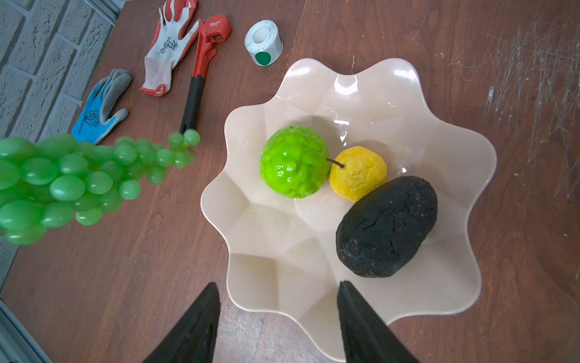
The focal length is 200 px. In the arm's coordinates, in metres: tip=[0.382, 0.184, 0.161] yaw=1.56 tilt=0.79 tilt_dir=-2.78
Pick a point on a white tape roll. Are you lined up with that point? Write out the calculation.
White tape roll: pixel (262, 40)
Spot straight below the gripper: (319, 260)
Offset right in the picture ≈ -0.068 m
Offset up in the picture ≈ 0.288 m
Picture right, in the arm's axes = (cos(yaw), sin(yaw)) = (cos(1.56), sin(1.56)) = (0.011, 1.000)
Picture up, in the arm's axes = (-sin(yaw), cos(yaw)) = (-1.000, 0.011)
Move = offset right × picture right + offset up × picture up = -0.068 × (0.011, 1.000) + 0.288 × (-1.000, 0.011) = (-0.289, -0.065) m
Target = tip + move = (0.382, 0.184) + (-0.289, -0.065) = (0.093, 0.119) m
Distance to move = √((-0.289)² + (-0.065)²) = 0.296 m
Lined up (within 0.02 m)? 0.296 ≥ 0.02, so no
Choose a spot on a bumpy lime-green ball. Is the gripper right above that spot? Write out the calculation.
Bumpy lime-green ball: pixel (294, 167)
Spot straight below the gripper: (319, 260)
Offset right in the picture ≈ -0.010 m
Offset up in the picture ≈ 0.081 m
Picture right, in the arm's axes = (cos(yaw), sin(yaw)) = (cos(1.56), sin(1.56)) = (0.011, 1.000)
Picture up, in the arm's axes = (-sin(yaw), cos(yaw)) = (-1.000, 0.011)
Move = offset right × picture right + offset up × picture up = -0.010 × (0.011, 1.000) + 0.081 × (-1.000, 0.011) = (-0.081, -0.009) m
Target = tip + move = (0.382, 0.184) + (-0.081, -0.009) = (0.301, 0.175) m
Distance to move = √((-0.081)² + (-0.009)²) = 0.081 m
Lined up (within 0.02 m)? 0.081 ≥ 0.02, so no
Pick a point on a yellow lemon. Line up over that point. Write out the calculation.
Yellow lemon: pixel (355, 180)
Spot straight below the gripper: (319, 260)
Offset right in the picture ≈ 0.041 m
Offset up in the picture ≈ 0.068 m
Picture right, in the arm's axes = (cos(yaw), sin(yaw)) = (cos(1.56), sin(1.56)) = (0.011, 1.000)
Picture up, in the arm's axes = (-sin(yaw), cos(yaw)) = (-1.000, 0.011)
Move = offset right × picture right + offset up × picture up = 0.041 × (0.011, 1.000) + 0.068 × (-1.000, 0.011) = (-0.068, 0.042) m
Target = tip + move = (0.382, 0.184) + (-0.068, 0.042) = (0.314, 0.226) m
Distance to move = √((-0.068)² + 0.042²) = 0.080 m
Lined up before moving (within 0.02 m)? 0.080 ≥ 0.02, so no
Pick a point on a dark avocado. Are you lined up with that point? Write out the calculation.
Dark avocado: pixel (385, 226)
Spot straight below the gripper: (319, 260)
Offset right in the picture ≈ 0.060 m
Offset up in the picture ≈ 0.030 m
Picture right, in the arm's axes = (cos(yaw), sin(yaw)) = (cos(1.56), sin(1.56)) = (0.011, 1.000)
Picture up, in the arm's axes = (-sin(yaw), cos(yaw)) = (-1.000, 0.011)
Move = offset right × picture right + offset up × picture up = 0.060 × (0.011, 1.000) + 0.030 × (-1.000, 0.011) = (-0.029, 0.060) m
Target = tip + move = (0.382, 0.184) + (-0.029, 0.060) = (0.353, 0.244) m
Distance to move = √((-0.029)² + 0.060²) = 0.067 m
Lined up (within 0.02 m)? 0.067 ≥ 0.02, so no
